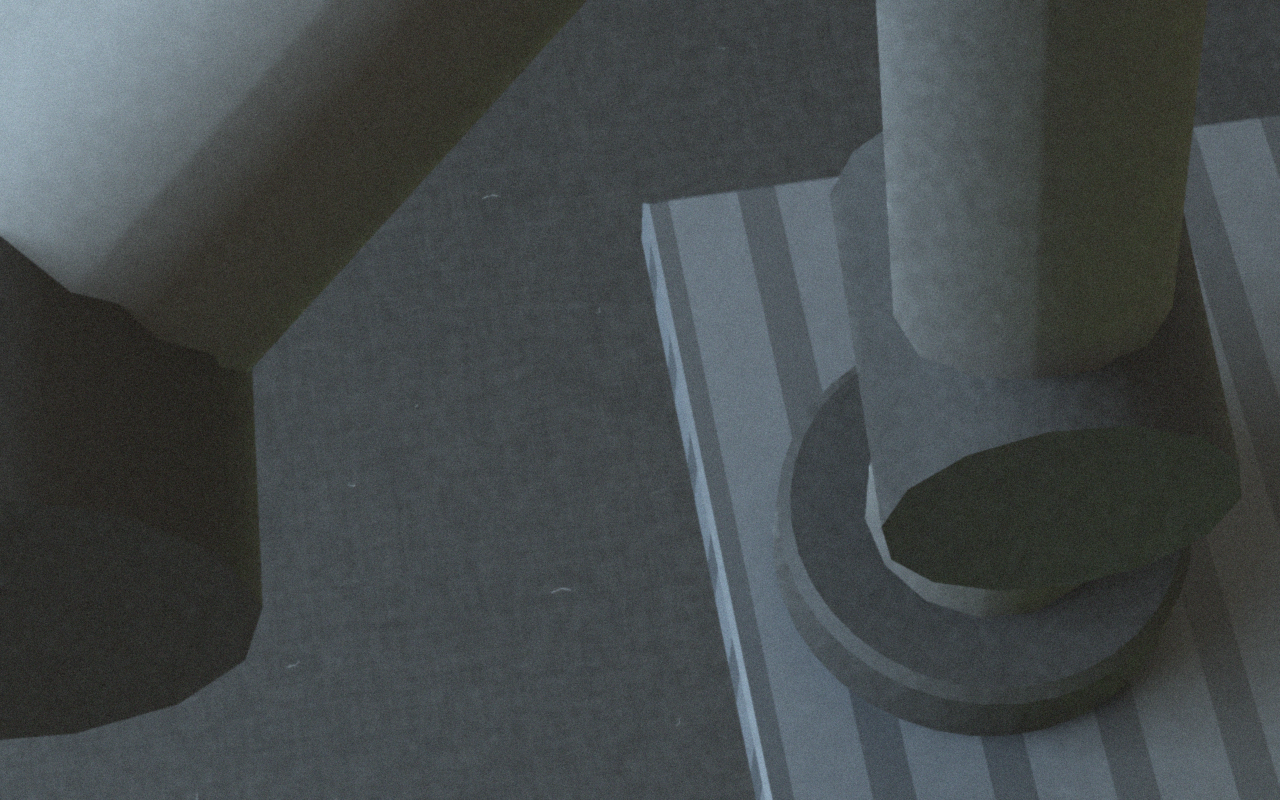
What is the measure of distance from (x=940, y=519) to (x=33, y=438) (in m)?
0.40

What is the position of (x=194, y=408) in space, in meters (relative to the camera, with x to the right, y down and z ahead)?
(-0.079, 0.002, 0.523)

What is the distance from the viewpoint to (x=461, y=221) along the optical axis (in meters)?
1.95

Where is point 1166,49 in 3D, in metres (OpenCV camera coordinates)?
(0.124, -0.082, 0.693)

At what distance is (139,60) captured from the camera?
504mm

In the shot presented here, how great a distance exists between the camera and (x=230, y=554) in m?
0.52

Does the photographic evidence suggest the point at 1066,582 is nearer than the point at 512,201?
Yes

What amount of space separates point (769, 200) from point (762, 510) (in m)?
0.13

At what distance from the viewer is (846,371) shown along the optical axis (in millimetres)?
1039

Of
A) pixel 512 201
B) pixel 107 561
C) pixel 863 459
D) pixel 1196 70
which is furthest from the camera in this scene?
pixel 512 201

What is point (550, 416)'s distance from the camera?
1.88m

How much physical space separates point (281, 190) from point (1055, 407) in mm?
346

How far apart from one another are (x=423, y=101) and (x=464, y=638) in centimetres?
130.7

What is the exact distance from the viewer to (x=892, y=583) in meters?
0.96

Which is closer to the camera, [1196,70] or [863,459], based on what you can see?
[1196,70]

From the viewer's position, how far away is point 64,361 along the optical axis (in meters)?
0.51

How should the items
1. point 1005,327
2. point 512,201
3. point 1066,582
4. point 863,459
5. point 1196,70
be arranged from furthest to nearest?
point 512,201 → point 863,459 → point 1066,582 → point 1005,327 → point 1196,70

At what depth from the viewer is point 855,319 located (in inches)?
34.45

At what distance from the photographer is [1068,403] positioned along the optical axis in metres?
0.81

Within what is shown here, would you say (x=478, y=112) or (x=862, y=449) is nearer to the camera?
(x=478, y=112)

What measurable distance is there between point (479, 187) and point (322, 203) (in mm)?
1448

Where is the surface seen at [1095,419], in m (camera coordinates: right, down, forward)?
(0.125, 0.005, 0.808)

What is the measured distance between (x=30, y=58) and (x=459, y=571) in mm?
1328
